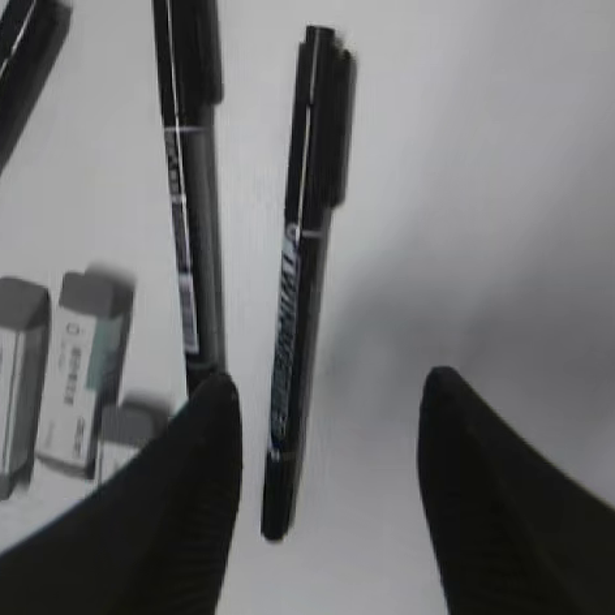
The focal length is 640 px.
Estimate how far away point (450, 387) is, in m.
0.109
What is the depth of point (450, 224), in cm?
16.7
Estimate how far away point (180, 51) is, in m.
0.162
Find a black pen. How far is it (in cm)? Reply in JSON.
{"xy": [325, 65], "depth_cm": 16.0}
